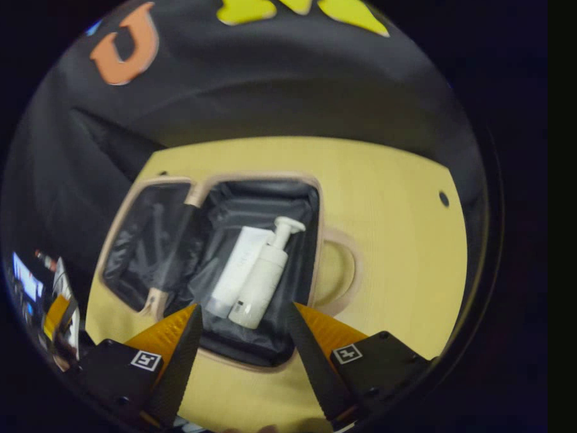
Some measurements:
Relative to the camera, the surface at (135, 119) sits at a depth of 43 cm.
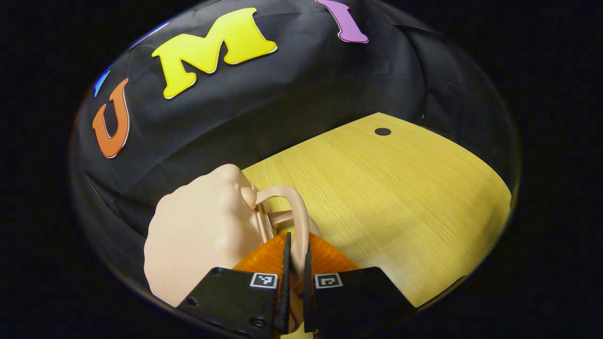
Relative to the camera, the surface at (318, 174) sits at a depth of 33 cm.
